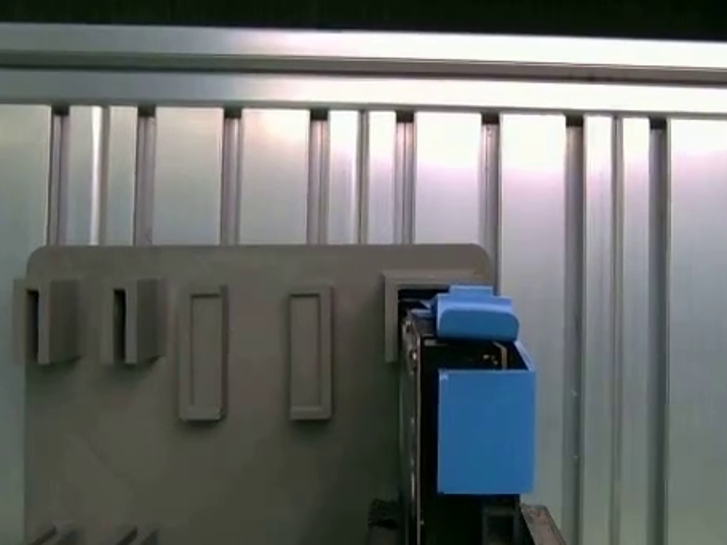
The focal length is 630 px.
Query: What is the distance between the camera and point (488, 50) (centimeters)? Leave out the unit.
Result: 28.4
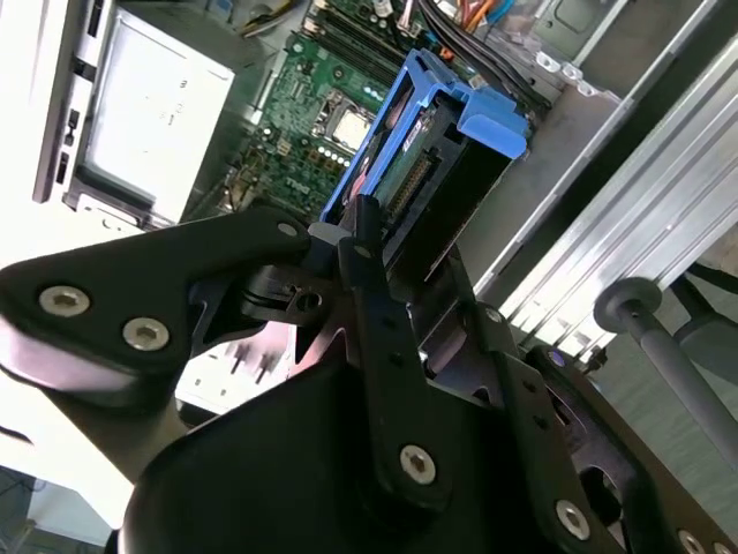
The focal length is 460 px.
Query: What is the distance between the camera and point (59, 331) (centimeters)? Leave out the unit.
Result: 6.3
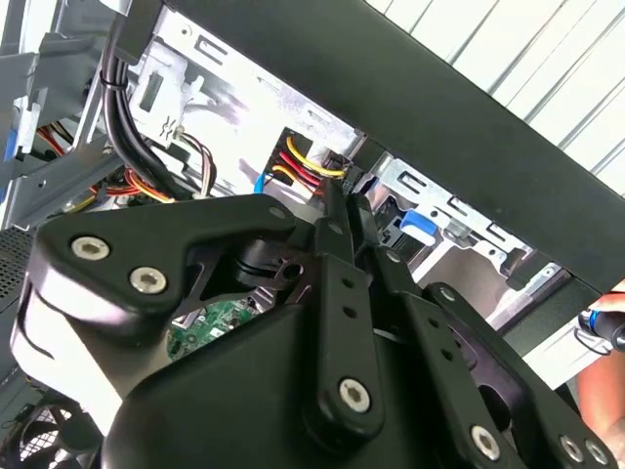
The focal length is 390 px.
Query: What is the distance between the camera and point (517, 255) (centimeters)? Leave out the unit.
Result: 17.5
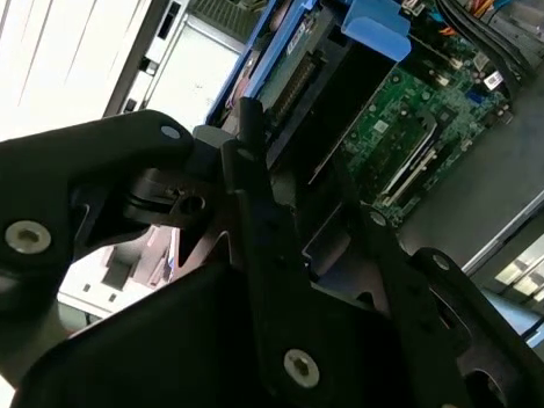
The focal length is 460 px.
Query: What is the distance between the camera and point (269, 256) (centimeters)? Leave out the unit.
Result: 8.5
